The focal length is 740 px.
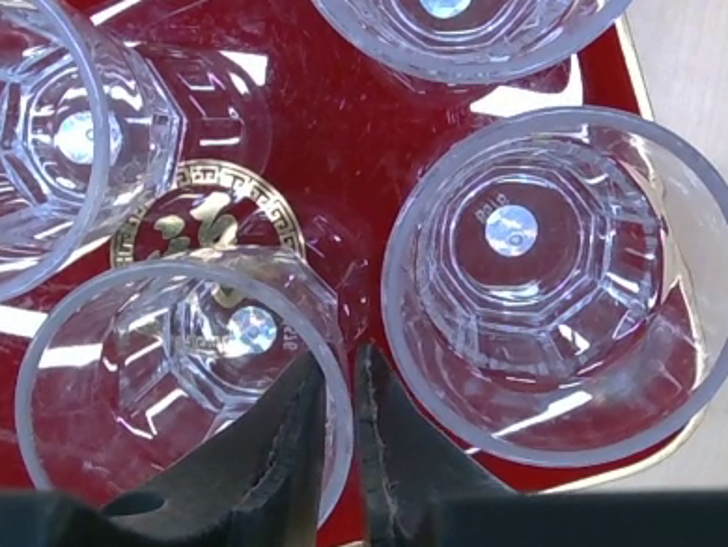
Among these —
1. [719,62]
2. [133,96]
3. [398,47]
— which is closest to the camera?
[398,47]

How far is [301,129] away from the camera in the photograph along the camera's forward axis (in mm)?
195

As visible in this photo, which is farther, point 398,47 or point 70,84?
point 70,84

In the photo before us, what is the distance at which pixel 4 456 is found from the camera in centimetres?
21.9

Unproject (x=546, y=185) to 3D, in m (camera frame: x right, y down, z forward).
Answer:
(0.045, -0.022, 0.184)

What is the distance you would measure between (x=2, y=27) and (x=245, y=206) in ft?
0.235

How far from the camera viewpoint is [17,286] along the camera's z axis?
5.37 inches

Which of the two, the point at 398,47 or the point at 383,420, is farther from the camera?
the point at 398,47

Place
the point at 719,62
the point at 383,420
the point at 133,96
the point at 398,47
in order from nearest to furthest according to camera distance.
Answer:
the point at 383,420 < the point at 398,47 < the point at 133,96 < the point at 719,62

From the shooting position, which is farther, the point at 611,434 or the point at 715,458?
the point at 715,458

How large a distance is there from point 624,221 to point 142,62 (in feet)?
0.412

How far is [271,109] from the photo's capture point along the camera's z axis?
19.5 centimetres

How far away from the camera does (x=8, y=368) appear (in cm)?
21.3

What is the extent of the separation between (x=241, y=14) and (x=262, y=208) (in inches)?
1.99

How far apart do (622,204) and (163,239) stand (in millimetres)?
120

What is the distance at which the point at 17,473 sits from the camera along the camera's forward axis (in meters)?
0.220

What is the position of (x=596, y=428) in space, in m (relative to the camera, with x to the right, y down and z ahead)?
(0.043, 0.029, 0.138)

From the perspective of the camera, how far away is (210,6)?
19.0cm

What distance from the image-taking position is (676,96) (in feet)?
0.620

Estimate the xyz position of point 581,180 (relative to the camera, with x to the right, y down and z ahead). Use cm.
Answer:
(5.3, -2.3, 18.0)

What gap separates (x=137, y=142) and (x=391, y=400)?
0.077 meters

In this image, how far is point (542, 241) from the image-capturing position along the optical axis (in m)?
0.188

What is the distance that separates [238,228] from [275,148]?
2.4 centimetres
